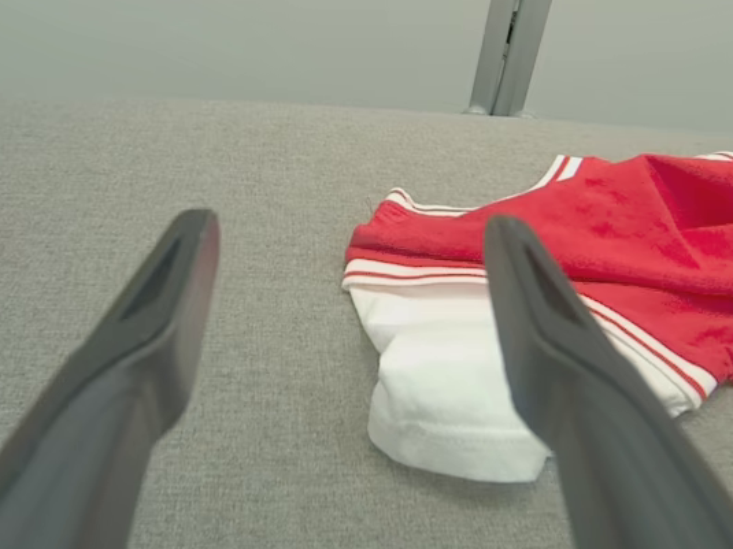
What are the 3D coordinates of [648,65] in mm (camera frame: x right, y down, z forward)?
(363, -270, 851)

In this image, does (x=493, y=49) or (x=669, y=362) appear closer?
(x=669, y=362)

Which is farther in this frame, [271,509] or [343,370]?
[343,370]

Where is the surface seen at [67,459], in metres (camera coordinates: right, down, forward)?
(-0.029, 0.018, 0.065)

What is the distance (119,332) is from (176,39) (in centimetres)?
79.0

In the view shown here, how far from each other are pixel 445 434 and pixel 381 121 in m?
0.300

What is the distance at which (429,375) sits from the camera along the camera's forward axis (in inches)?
9.09

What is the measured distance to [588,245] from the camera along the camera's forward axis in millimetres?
310

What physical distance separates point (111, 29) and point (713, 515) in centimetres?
84.3

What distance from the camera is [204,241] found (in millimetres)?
96

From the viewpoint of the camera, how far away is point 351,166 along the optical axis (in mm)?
408

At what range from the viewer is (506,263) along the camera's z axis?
101 mm

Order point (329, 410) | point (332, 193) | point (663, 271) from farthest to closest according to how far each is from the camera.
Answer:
1. point (332, 193)
2. point (663, 271)
3. point (329, 410)

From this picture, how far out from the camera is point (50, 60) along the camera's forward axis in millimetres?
782

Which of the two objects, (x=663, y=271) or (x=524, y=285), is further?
(x=663, y=271)

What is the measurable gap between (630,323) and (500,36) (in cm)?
62.6

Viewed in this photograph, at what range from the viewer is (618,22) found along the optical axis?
0.815m

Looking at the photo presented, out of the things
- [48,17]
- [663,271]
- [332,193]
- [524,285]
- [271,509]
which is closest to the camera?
[524,285]

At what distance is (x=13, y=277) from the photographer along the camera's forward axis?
11.50 inches

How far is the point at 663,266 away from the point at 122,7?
690mm

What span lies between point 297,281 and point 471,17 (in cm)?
60.7

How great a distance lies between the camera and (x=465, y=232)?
31.1 cm

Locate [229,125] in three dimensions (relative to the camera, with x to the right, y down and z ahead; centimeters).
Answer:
(-9.4, -10.3, 44.8)
